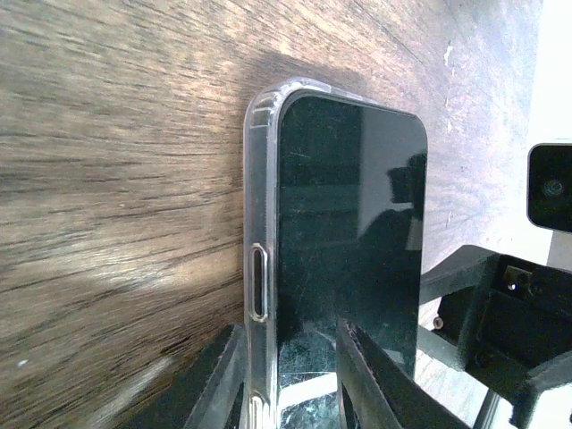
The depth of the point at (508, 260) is 189 mm.
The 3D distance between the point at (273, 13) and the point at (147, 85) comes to 46 mm.
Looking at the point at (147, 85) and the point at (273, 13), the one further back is the point at (273, 13).
